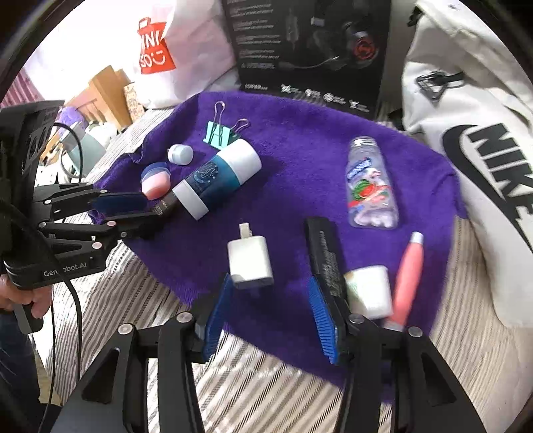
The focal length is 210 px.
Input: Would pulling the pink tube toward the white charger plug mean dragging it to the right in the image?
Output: no
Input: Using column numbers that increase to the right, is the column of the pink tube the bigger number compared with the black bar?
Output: yes
